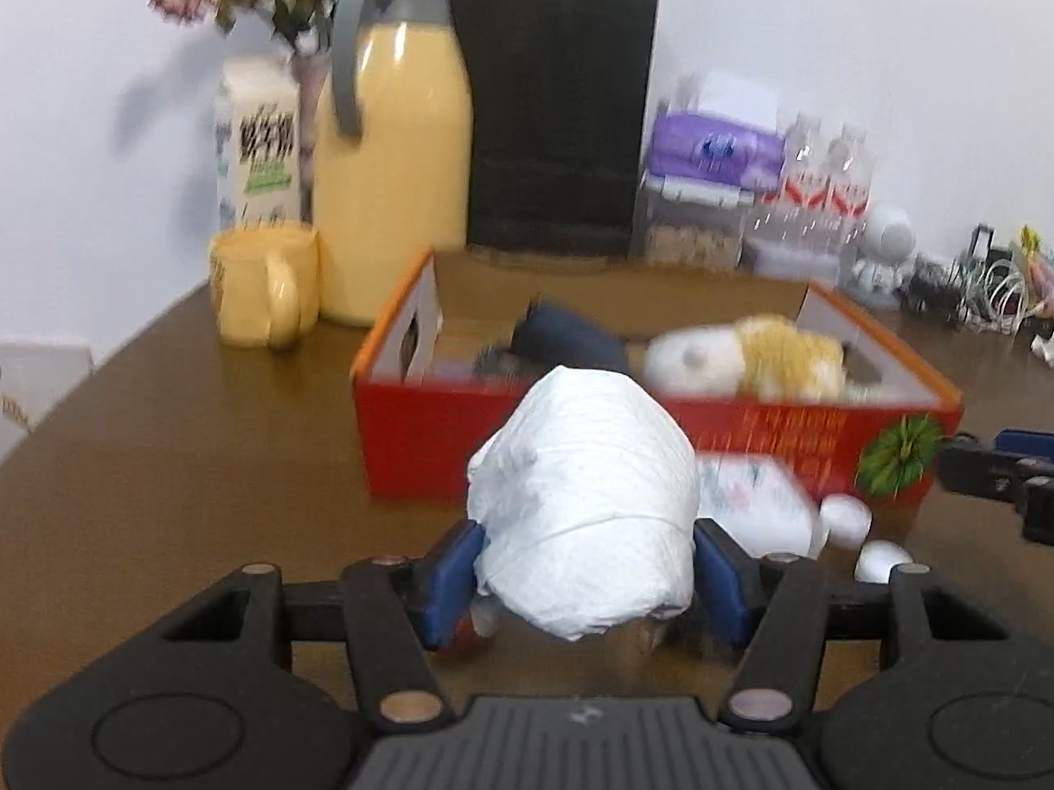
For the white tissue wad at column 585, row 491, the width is 6 centimeters.
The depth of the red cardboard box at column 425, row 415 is 26 centimeters.
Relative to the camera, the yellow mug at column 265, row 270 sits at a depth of 40 centimeters.
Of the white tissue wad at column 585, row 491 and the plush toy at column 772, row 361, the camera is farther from the plush toy.
